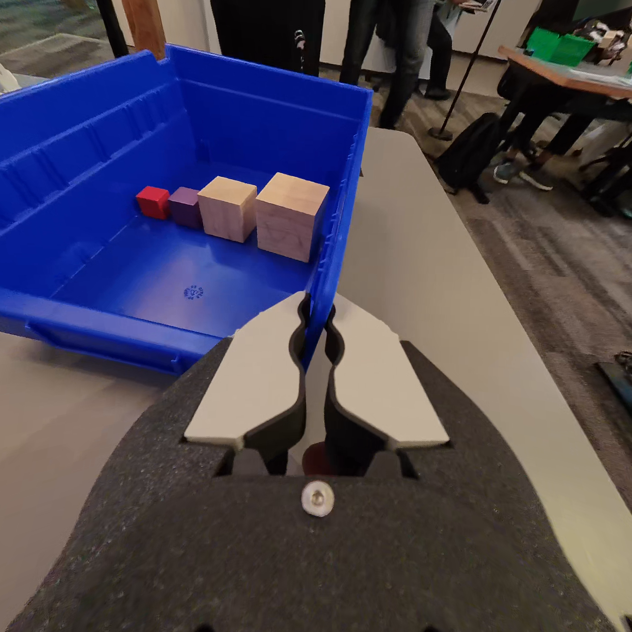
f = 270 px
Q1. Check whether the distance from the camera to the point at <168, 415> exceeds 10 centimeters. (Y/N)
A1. N

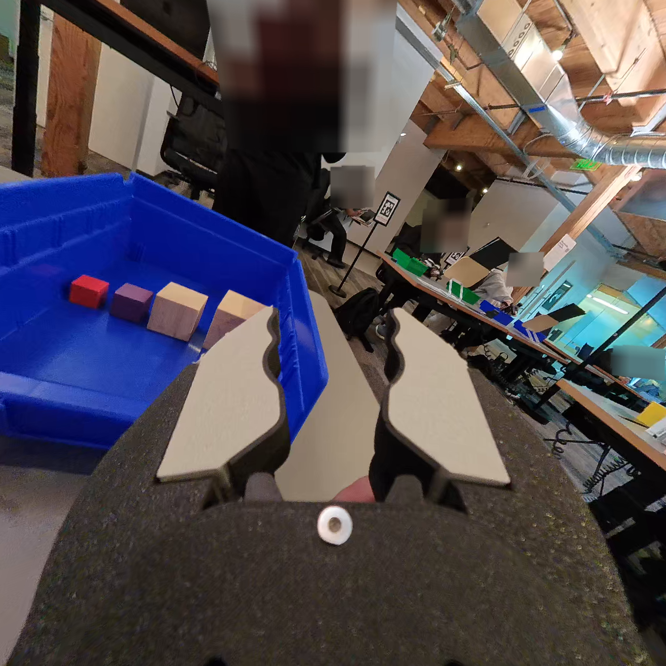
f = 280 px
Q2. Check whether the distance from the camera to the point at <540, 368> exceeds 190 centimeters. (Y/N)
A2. Y

